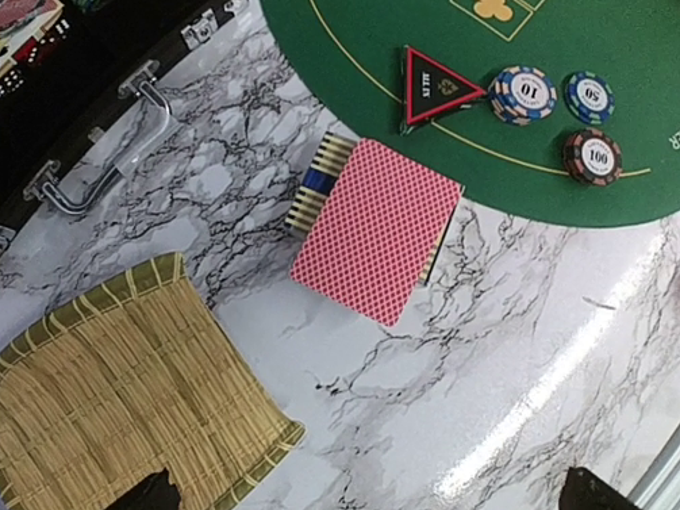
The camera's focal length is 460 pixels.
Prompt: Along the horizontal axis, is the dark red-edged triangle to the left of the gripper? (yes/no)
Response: no

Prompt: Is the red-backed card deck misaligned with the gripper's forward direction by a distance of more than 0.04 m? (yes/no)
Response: no

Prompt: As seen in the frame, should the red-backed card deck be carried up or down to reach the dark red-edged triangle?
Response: up

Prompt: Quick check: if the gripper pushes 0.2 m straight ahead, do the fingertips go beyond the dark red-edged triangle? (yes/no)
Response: no

